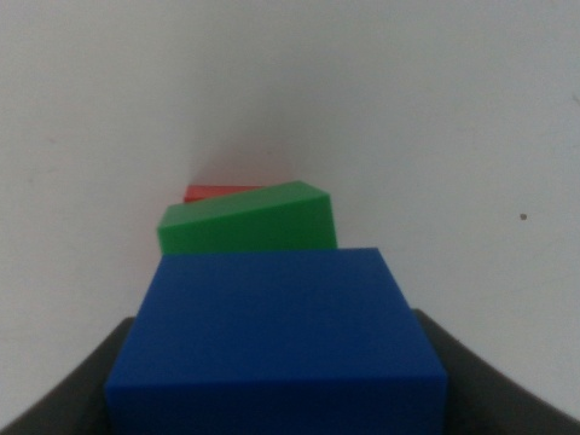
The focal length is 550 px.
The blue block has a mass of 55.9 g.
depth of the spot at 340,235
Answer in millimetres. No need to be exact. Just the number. 257
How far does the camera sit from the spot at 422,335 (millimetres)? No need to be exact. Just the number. 103
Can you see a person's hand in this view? No, there's no hand in view.
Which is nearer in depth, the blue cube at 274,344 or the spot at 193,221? blue cube at 274,344
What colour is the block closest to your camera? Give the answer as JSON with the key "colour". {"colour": "blue"}
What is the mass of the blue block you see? The blue block has a mass of 55.9 g.
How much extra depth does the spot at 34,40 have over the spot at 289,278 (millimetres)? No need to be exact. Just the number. 101
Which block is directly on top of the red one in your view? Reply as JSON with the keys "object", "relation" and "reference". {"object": "green block", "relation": "on", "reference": "red block"}
